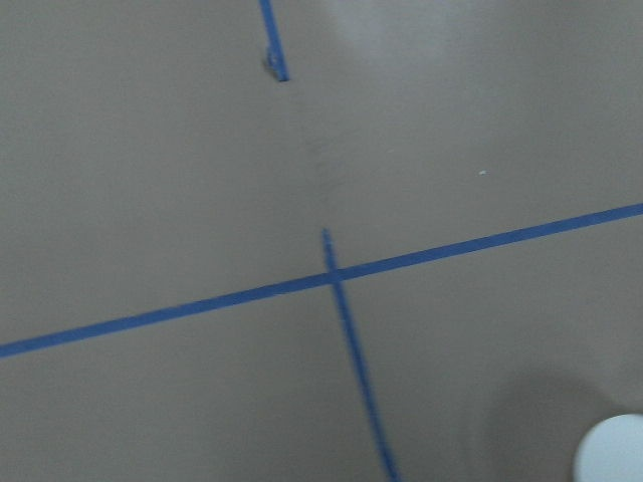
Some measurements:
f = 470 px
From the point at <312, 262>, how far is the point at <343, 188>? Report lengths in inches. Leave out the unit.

2.7

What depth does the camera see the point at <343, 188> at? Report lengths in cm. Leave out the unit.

39.5

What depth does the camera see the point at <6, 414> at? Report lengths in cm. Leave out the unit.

35.9

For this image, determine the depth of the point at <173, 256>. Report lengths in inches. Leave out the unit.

15.0

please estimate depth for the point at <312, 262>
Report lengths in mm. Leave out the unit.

385

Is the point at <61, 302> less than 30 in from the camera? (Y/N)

Y.

